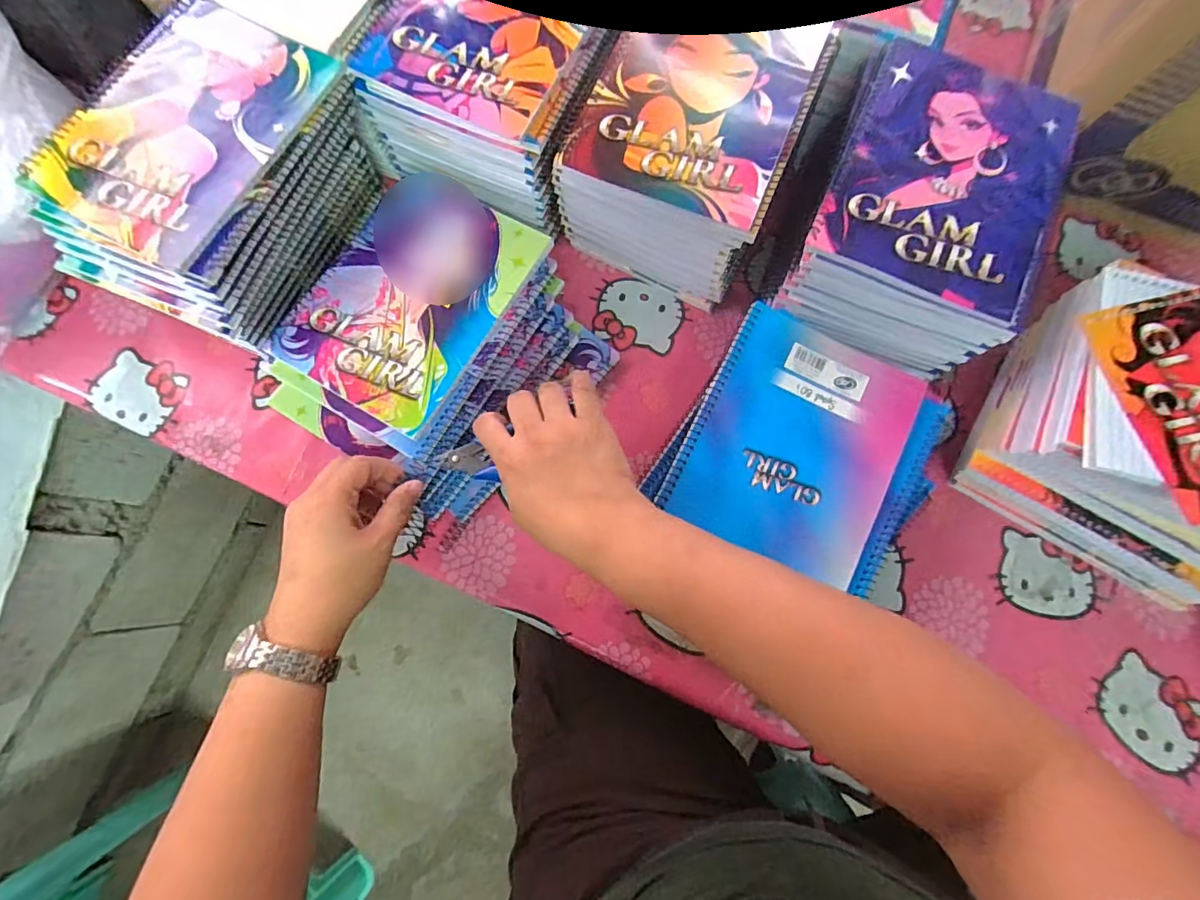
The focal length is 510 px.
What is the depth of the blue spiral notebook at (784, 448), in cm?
39.2
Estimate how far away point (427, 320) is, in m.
0.41
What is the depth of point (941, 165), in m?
0.36
